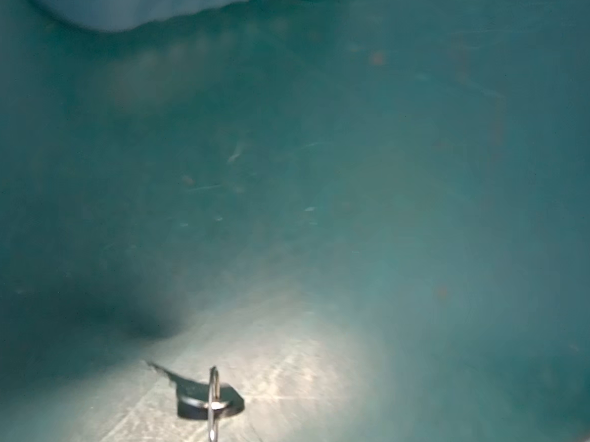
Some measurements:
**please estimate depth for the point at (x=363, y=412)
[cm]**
Maybe 20.7 cm.

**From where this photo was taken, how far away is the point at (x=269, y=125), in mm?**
The depth is 195 mm.

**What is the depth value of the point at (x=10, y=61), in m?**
0.137 m.

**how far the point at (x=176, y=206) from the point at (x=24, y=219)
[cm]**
It's about 7.1 cm.

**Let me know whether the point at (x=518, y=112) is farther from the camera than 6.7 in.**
yes

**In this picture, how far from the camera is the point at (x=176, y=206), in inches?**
The camera is 6.6 in from the point at (x=176, y=206).

